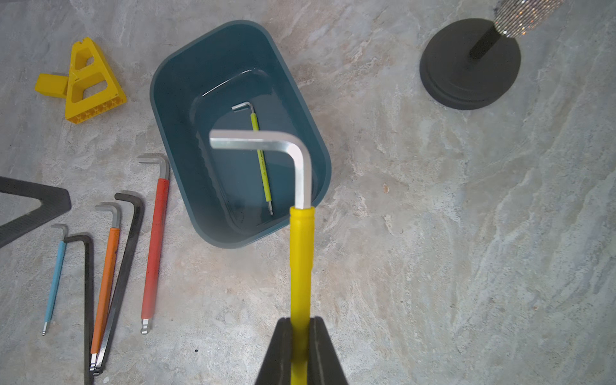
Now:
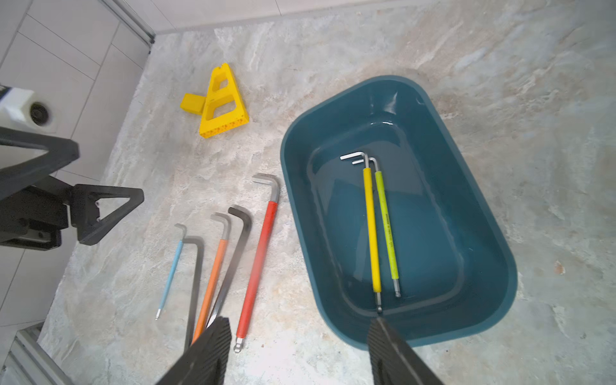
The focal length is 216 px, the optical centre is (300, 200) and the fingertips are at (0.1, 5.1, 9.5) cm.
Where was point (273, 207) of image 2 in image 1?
[164, 183]
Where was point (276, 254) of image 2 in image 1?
[174, 229]
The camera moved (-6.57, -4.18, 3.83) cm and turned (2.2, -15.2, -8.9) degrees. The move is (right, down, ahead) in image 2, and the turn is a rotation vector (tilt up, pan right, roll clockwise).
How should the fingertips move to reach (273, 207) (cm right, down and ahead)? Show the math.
Same point in image 1: (164, 183)
Lens distortion: small
Without the rotation = (164, 183) rotated by (-2.2, 15.2, 8.9) degrees = (237, 179)
Shift in x = 237 - 273 = -36 px
Pixels from centre = 237 - 300 = -63 px
Depth = (focal length × move right - pixels from centre × move ahead) / shift = (216 × (-6.57) - (-63) × 3.83) / (-36) = (-1419.12 - (-241.29)) / (-36) = -1177.83 / (-36) = 32.7 cm
Right of the camera ≈ -4.0 cm
Down from the camera ≈ 0.9 cm
From the fingertips = (right, down, depth) - fingertips = (-4.0, 0.9, 32.7) - (0.1, 5.1, 9.5) = (-4.1, -4.2, 23.2) cm
If I closed now, would that point be between the fingertips? no
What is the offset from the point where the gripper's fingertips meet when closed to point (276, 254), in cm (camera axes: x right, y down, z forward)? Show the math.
Same point in image 1: (174, 229)
Lens distortion: small
Without the rotation = (174, 229) rotated by (-2.2, 15.2, 8.9) degrees = (238, 220)
Shift in x = 238 - 276 = -38 px
Pixels from centre = 238 - 300 = -62 px
Depth = (focal length × move right - pixels from centre × move ahead) / shift = (216 × (-6.57) - (-62) × 3.83) / (-38) = (-1419.12 - (-237.46)) / (-38) = -1181.66 / (-38) = 31.1 cm
Right of the camera ≈ -3.4 cm
Down from the camera ≈ 7.1 cm
From the fingertips = (right, down, depth) - fingertips = (-3.4, 7.1, 31.1) - (0.1, 5.1, 9.5) = (-3.5, 2.0, 21.6) cm
If I closed now, would that point be between the fingertips? no
